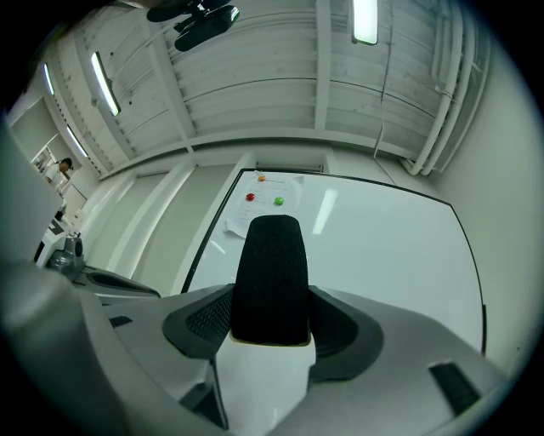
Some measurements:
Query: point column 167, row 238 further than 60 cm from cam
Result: Yes
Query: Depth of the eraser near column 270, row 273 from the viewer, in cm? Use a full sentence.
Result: The estimated depth of the eraser near column 270, row 273 from the camera is 9.5 cm.
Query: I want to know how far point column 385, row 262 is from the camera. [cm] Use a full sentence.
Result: Measured from the camera, point column 385, row 262 is 26.8 cm away.
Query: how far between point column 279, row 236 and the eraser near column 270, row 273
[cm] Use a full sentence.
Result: The vector from point column 279, row 236 to the eraser near column 270, row 273 has a length of 3.3 cm.
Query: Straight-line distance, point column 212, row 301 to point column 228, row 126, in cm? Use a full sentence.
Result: Point column 212, row 301 and point column 228, row 126 are 197.9 cm apart.
